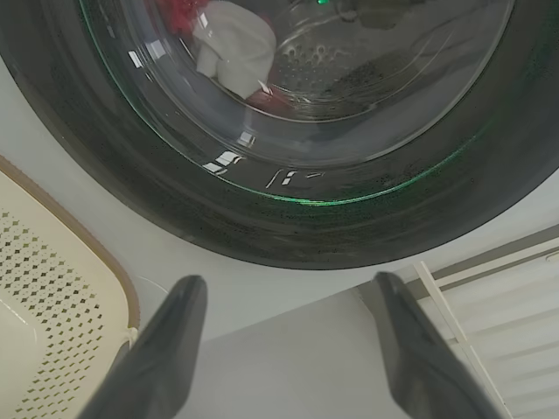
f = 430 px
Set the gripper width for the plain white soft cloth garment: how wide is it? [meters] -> 0.085
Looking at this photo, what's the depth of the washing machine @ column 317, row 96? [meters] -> 0.444
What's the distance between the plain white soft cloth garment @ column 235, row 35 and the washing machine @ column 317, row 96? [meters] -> 0.101
